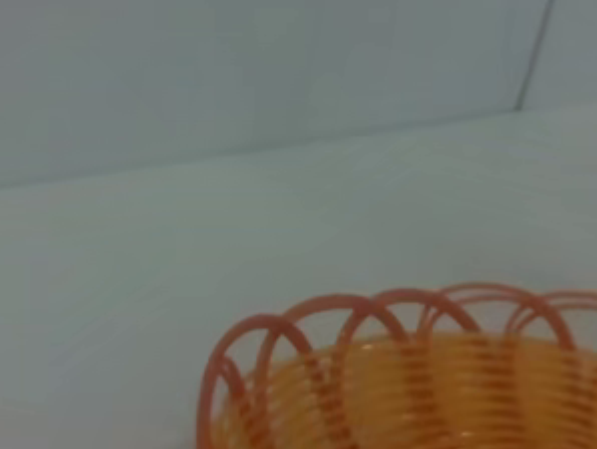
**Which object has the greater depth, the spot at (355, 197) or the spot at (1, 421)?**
the spot at (355, 197)

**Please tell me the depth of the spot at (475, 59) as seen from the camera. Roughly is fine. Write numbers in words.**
sixty-four centimetres

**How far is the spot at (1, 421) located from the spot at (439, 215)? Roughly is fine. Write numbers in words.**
twenty-six centimetres

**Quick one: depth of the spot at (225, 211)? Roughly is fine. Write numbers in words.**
fifty-one centimetres

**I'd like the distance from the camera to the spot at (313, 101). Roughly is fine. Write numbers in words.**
fifty-seven centimetres

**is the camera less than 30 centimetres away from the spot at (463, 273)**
no

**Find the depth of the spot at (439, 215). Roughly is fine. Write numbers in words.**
fifty-five centimetres

